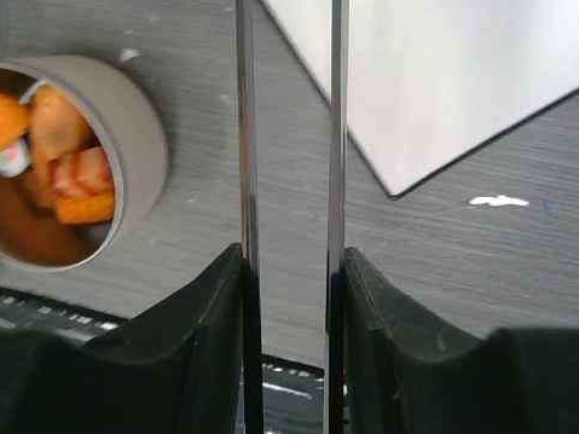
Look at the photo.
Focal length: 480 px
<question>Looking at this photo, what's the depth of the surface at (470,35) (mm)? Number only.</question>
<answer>231</answer>
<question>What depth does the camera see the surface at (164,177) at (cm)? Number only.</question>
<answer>29.9</answer>
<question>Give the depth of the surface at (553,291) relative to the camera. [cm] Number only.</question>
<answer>29.0</answer>
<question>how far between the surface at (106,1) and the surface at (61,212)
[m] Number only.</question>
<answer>0.125</answer>
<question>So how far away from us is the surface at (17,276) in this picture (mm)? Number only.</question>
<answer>364</answer>
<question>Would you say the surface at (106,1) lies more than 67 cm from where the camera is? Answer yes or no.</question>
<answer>No</answer>
